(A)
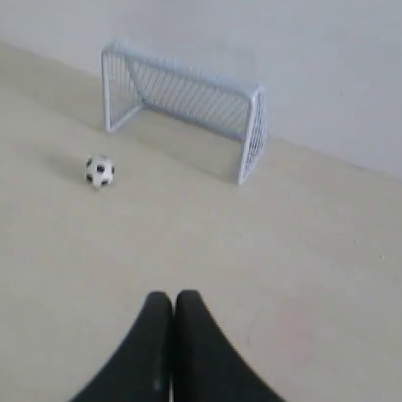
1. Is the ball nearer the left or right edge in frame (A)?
left
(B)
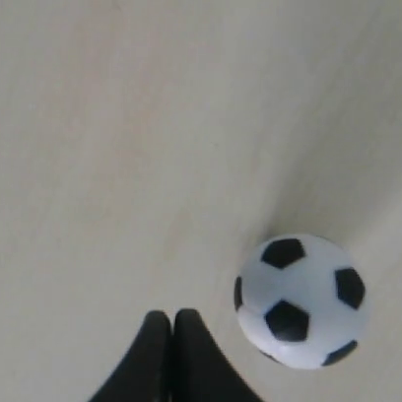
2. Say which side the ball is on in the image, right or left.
right
